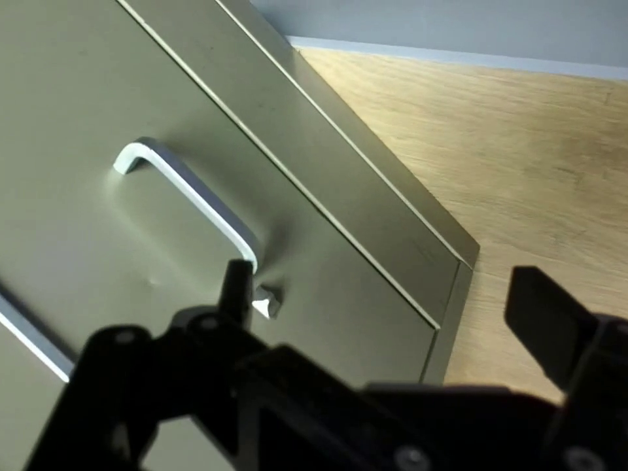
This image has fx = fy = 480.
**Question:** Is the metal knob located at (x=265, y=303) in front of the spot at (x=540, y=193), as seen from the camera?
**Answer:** yes

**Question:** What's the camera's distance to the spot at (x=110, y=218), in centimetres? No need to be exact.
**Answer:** 24

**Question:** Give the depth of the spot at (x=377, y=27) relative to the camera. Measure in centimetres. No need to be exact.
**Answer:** 40

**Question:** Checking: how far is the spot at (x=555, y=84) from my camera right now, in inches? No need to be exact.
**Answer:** 14

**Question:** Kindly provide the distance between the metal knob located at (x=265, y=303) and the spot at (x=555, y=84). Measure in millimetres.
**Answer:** 271

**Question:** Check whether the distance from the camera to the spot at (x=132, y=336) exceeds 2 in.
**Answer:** yes

